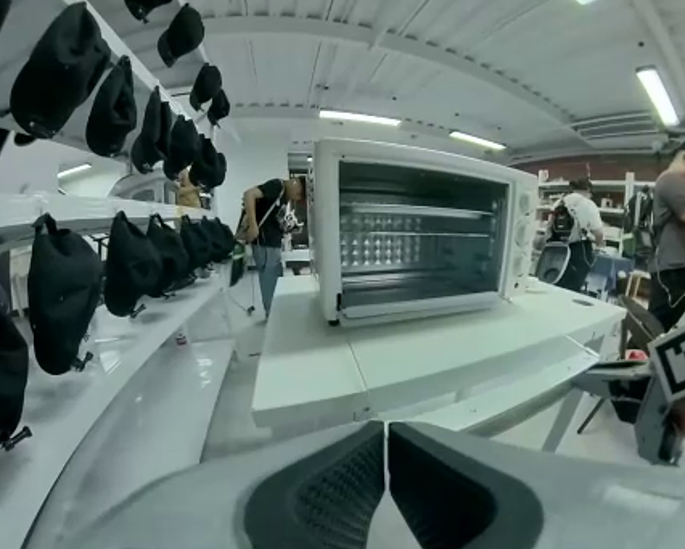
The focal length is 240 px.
(1) The spot at 488,124 closer than 7 m to the lens? (yes/no)
Solution: Yes.
(2) What's the camera depth reading for the spot at 565,385?
Solution: ~0.20 m.
(3) Say the depth of the spot at 531,231.
Solution: ~0.39 m.
(4) Is the gap between the camera and the spot at 346,84 smaller than 1 m? (yes/no)
Solution: No.
(5) From where the camera is, is the spot at 369,335 the more distant one compared to the spot at 203,127? (yes/no)
Solution: No.
(6) Depth reading at the spot at 528,102?
Solution: ~2.37 m.
(7) how far away is the spot at 488,124 from the spot at 531,231
Solution: ~4.79 m.
(8) Distance of the spot at 565,385 relative to the spot at 203,127?
Solution: ~1.96 m.
